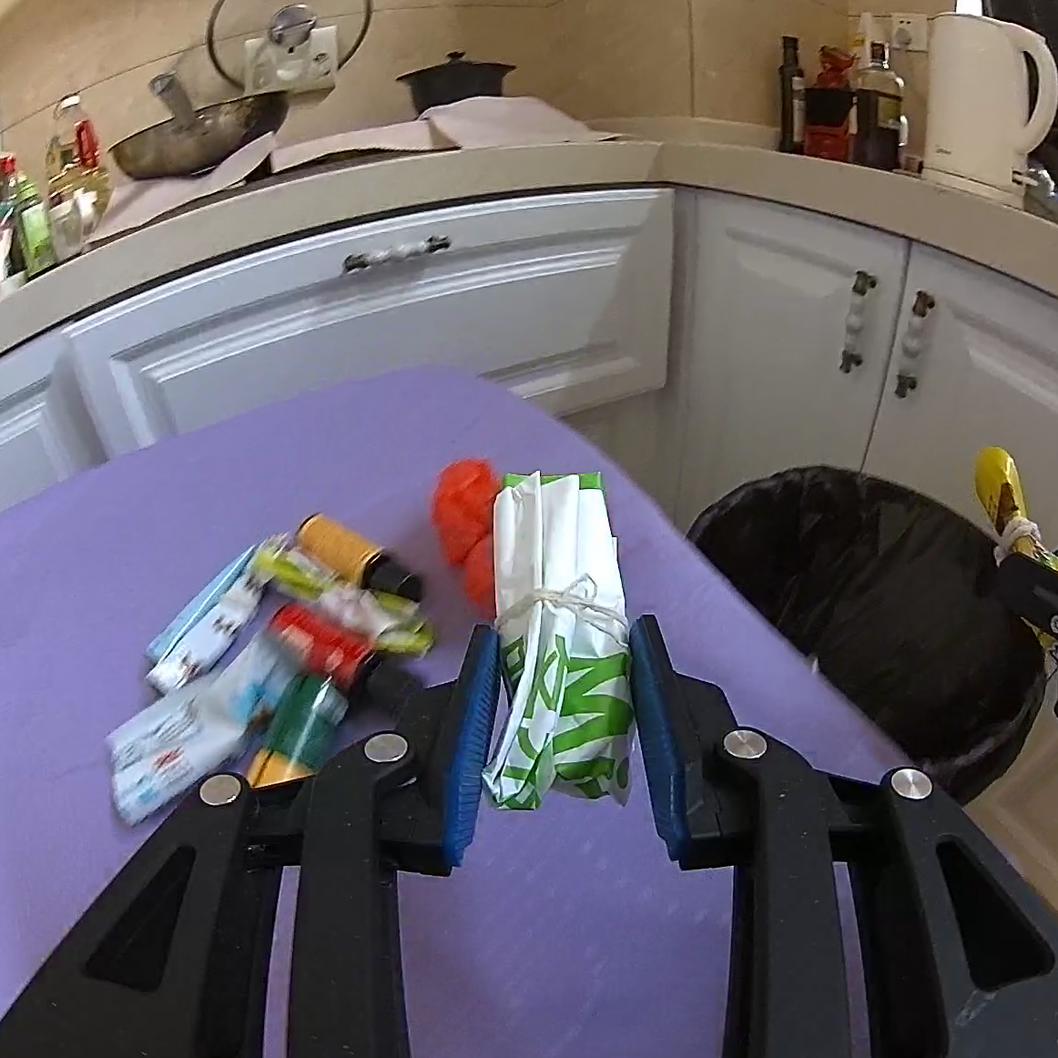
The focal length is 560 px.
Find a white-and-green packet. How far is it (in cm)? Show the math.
Position in the image: (557, 579)
Endpoints: (500, 639), (626, 644)
Size in pixels = sqrt((626 - 500)^2 + (644 - 639)^2) = 126 px
Actual size: about 2.6 cm
Distance from the camera = focal length * actual size / size in pixels = 560 * 2.6 / 126 = 11.6 cm
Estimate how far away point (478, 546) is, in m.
0.215
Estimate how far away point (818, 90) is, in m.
0.728
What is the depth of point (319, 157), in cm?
53.2
